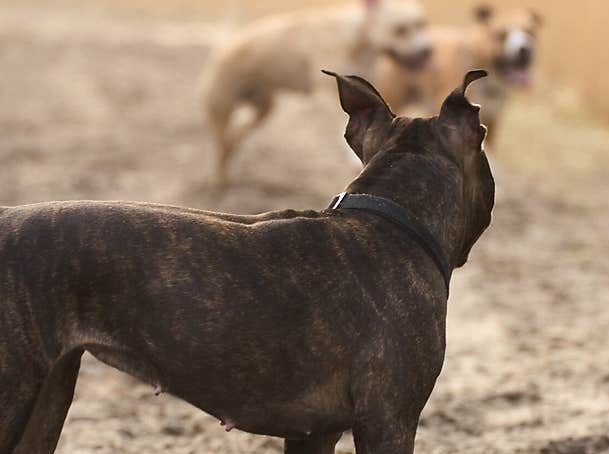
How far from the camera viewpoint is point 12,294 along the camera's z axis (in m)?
5.48

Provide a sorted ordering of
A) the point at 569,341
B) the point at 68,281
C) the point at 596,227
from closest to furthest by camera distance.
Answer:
1. the point at 68,281
2. the point at 569,341
3. the point at 596,227

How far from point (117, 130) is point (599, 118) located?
220 inches

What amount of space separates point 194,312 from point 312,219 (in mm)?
544

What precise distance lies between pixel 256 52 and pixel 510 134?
282 inches

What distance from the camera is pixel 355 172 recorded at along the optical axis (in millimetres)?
19486

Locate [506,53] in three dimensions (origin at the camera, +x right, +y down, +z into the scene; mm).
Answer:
(1728, -1484, 19373)

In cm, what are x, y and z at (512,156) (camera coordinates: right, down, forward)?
(204, -69, 2225)

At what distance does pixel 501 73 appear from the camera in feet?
64.7

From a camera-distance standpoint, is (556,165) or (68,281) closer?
(68,281)

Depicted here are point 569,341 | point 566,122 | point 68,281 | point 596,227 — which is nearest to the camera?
point 68,281

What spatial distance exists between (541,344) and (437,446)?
282cm

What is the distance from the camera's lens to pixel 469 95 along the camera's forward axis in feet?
63.2

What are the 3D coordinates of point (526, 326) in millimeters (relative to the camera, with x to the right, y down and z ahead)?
(1247, 559, 12702)

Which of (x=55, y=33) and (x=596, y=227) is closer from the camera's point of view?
(x=596, y=227)

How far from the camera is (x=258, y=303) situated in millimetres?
5687

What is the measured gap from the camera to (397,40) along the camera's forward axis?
18.9 m

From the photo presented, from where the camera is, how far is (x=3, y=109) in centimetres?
2683

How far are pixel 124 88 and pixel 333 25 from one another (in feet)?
40.6

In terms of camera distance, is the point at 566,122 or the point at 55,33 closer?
the point at 566,122

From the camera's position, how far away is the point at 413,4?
19.6 metres

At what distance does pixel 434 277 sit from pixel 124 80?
26.6 metres

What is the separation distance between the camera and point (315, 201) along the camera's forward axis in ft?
58.2
